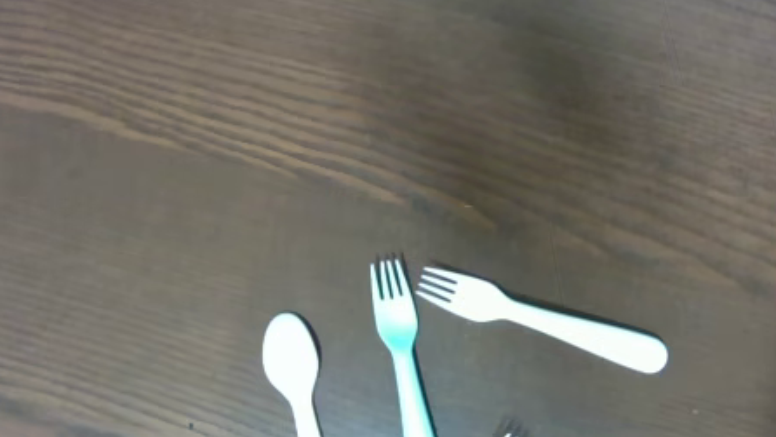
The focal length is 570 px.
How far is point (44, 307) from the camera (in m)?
0.364
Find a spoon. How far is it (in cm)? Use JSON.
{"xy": [291, 363], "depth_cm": 35.5}
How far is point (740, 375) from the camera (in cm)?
35.4
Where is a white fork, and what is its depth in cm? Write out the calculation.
Location: (465, 295)
Endpoints: (421, 281), (666, 362)
Size in pixels = sqrt((666 - 421)**2 + (362 - 281)**2) = 258 px
True size ~ 16.1 cm
Distance from the camera = focal length * true size / size in pixels = 570 * 16.1 / 258 = 35.6 cm
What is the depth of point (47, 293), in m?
0.366
